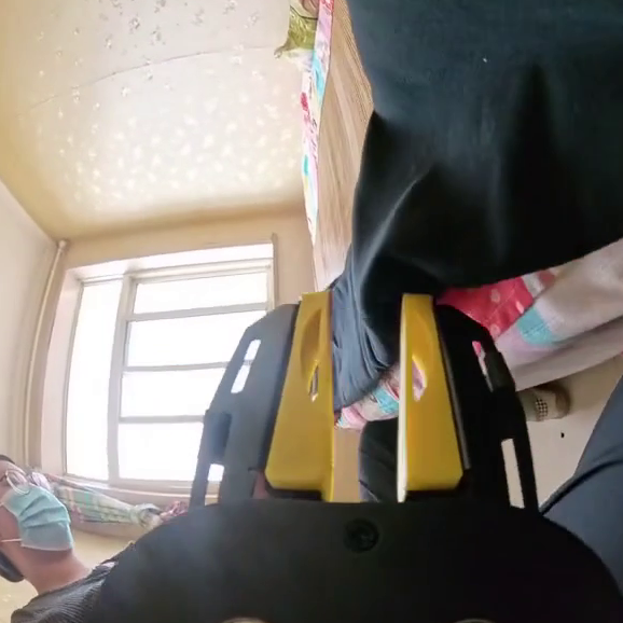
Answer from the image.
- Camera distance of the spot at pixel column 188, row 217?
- 2.95 m
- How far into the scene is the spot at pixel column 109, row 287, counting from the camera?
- 3.12 m
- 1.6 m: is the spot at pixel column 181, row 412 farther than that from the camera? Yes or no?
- Yes
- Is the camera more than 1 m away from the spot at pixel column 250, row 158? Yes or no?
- Yes
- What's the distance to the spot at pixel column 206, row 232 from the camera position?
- 2.95 m
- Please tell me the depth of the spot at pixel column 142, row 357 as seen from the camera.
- 2.83 m
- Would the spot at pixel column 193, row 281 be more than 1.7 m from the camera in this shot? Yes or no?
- Yes
